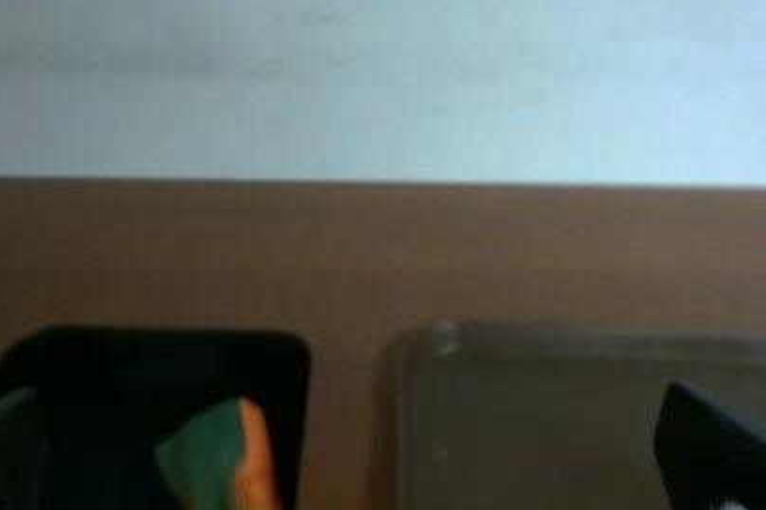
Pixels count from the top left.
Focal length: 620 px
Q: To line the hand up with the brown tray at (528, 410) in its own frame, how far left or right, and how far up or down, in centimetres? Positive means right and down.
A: (10.9, 22.0)
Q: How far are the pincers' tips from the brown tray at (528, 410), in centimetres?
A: 33.2
